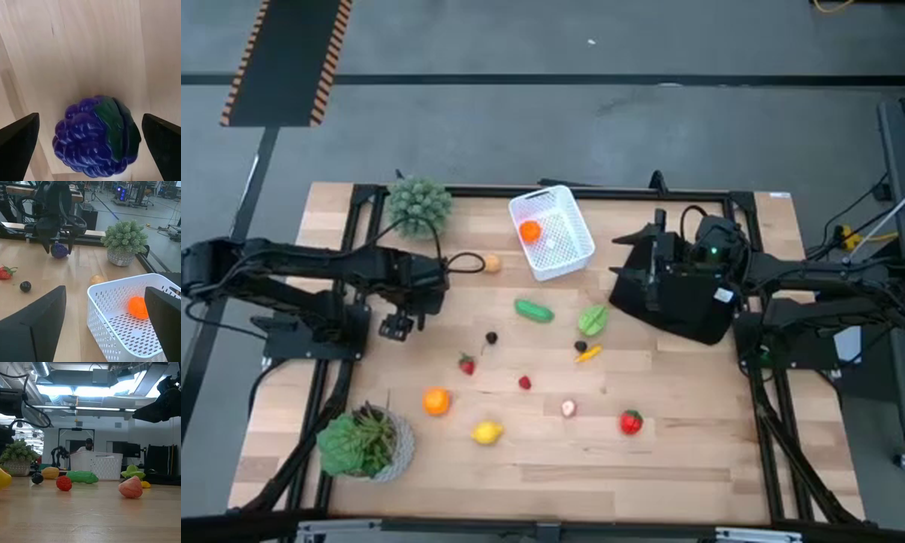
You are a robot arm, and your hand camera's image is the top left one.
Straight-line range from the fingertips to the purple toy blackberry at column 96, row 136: 27 mm.
